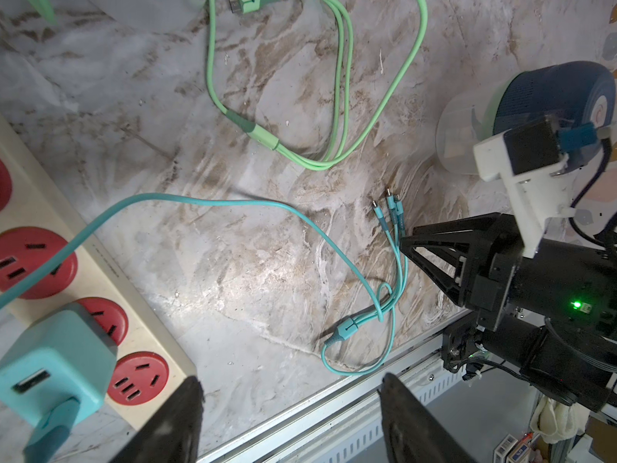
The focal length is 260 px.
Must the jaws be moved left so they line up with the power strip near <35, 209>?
yes
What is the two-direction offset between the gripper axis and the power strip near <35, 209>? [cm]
Move 13.1 cm to the left and 4.2 cm up.
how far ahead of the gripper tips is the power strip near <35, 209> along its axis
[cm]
The power strip near <35, 209> is 6.2 cm ahead.
